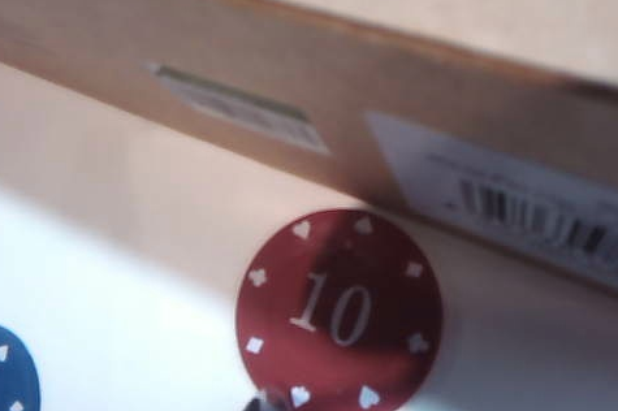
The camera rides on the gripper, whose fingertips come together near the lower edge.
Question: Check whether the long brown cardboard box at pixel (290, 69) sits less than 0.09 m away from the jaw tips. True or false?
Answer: True

